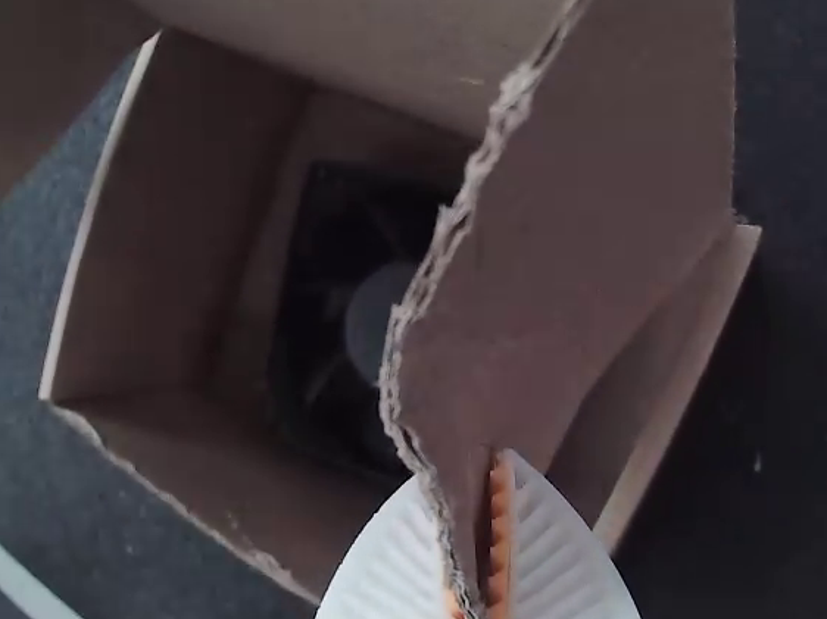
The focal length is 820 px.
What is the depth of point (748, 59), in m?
0.236
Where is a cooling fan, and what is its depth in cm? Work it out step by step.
Position in the image: (345, 331)
Endpoints: (330, 462), (375, 169)
Span in the image = sqrt((375 - 330)^2 + (462 - 169)^2) = 296 px
Physical span: about 9.7 cm
Depth = focal length * physical span / span in the image = 820 * 9.7 / 296 = 26.9 cm
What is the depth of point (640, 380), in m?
0.248
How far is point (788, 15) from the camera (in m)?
0.230
